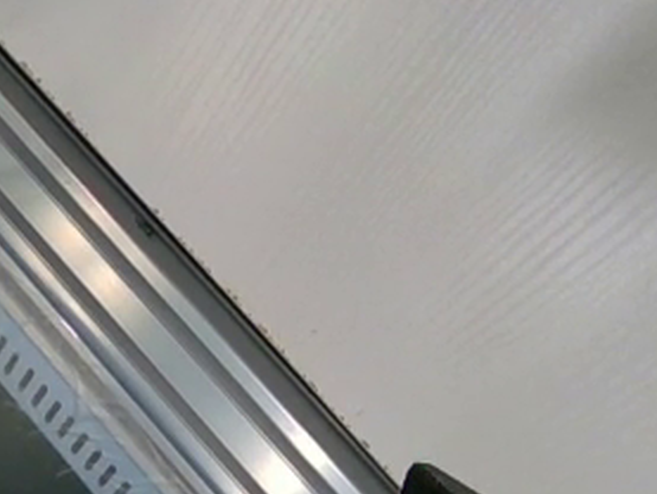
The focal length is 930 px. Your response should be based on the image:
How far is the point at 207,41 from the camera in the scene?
0.371 m

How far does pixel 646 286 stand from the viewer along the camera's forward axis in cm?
32.0

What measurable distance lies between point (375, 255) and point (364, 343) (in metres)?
0.036

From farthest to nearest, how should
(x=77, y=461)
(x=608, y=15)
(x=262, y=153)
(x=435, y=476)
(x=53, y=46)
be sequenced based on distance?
1. (x=77, y=461)
2. (x=53, y=46)
3. (x=262, y=153)
4. (x=608, y=15)
5. (x=435, y=476)

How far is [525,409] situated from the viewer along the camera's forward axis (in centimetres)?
34.6

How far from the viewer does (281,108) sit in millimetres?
363

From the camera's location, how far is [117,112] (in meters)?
0.398

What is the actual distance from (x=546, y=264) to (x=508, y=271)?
0.013m

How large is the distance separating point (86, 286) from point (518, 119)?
8.27 inches

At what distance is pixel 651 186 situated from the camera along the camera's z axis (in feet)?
1.026

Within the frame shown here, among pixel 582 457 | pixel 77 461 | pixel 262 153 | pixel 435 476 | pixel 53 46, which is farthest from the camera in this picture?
pixel 77 461

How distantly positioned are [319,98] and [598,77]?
0.097 meters

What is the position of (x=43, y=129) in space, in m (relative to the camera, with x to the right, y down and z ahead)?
(-0.130, -0.054, 0.420)

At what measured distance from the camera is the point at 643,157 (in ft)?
1.022

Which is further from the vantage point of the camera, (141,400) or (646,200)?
(141,400)

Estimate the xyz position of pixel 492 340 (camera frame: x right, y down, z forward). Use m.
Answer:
(0.058, 0.034, 0.346)

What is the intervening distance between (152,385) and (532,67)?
0.706 ft

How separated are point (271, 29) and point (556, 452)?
187mm

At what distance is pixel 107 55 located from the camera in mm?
393

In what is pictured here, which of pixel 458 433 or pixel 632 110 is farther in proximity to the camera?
pixel 458 433

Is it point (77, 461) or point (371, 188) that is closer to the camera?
point (371, 188)

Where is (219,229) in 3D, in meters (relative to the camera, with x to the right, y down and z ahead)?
(-0.046, -0.007, 0.388)

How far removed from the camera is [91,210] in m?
0.416
